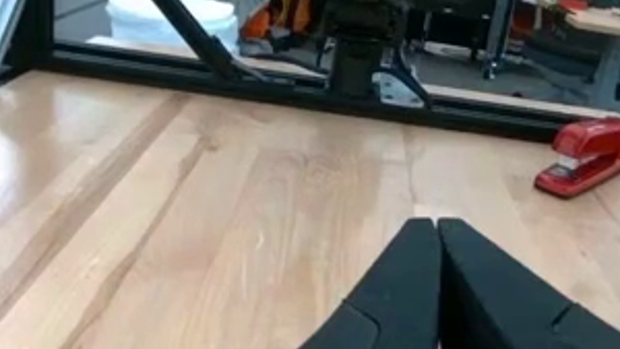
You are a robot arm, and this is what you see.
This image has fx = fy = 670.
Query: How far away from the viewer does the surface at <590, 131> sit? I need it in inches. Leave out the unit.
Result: 25
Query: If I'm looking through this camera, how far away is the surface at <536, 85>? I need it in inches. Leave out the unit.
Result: 142
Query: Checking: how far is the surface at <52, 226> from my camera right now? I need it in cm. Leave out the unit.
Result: 47
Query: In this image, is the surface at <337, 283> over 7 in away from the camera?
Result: yes
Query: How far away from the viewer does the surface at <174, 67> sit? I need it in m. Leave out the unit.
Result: 0.78
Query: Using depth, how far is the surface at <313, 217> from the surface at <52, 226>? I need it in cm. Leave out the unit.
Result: 18
